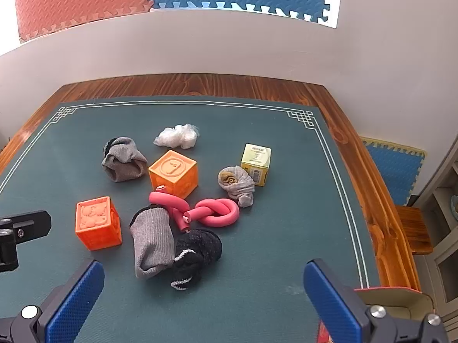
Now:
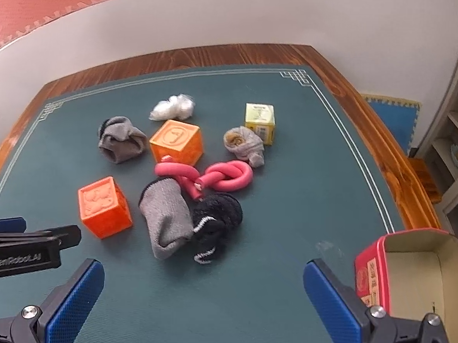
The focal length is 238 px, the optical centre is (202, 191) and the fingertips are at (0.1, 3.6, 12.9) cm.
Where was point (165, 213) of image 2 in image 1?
[150, 240]
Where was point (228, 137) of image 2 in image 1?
[222, 175]
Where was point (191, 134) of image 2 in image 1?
[187, 167]
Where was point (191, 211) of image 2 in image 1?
[175, 241]
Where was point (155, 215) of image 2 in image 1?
[141, 240]
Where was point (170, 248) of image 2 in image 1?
[150, 272]
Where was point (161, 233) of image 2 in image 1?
[144, 258]
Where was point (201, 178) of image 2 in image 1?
[189, 212]
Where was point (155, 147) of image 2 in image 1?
[153, 175]
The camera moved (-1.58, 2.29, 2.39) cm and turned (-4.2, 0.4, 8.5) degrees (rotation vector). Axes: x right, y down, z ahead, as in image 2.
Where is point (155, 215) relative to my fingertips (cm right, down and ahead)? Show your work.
Match in image 1: (141, 240)
Lens distortion: too large to triangulate
Estimated depth ≈ 25.7 cm
Right of the camera = (x − centre x) × depth ÷ focal length = (155 − 202) × 25.7 ÷ 238 = -5.1 cm
Down from the camera = (y − centre y) × depth ÷ focal length = (215 − 191) × 25.7 ÷ 238 = 2.6 cm
From the fingertips = (right, down, depth) − fingertips = (-5.1, 2.6, 25.7) − (0.1, 3.6, 12.9) = (-5.2, -1.0, 12.8) cm
Is that point where the fingertips would close? no
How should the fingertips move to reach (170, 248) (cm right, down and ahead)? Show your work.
Match in image 1: (150, 272)
Lens distortion: too large to triangulate
Estimated depth ≈ 23.8 cm
Right of the camera = (x − centre x) × depth ÷ focal length = (170 − 202) × 23.8 ÷ 238 = -3.2 cm
Down from the camera = (y − centre y) × depth ÷ focal length = (248 − 191) × 23.8 ÷ 238 = 5.7 cm
From the fingertips = (right, down, depth) − fingertips = (-3.2, 5.7, 23.8) − (0.1, 3.6, 12.9) = (-3.3, 2.1, 10.9) cm
Is that point where the fingertips would close? no
